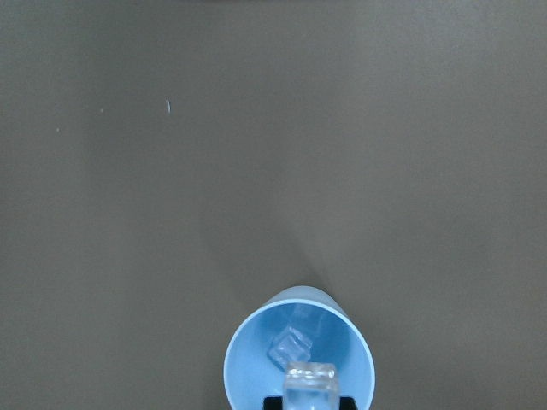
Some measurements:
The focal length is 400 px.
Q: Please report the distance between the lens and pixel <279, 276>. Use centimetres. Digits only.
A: 28.2
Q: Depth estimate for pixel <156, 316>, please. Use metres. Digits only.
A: 0.292
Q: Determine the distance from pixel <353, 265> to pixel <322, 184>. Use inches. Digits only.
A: 2.4
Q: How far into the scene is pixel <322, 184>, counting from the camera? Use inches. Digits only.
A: 11.0
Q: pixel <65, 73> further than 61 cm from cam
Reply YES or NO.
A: NO.
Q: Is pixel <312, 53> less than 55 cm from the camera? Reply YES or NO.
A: YES.
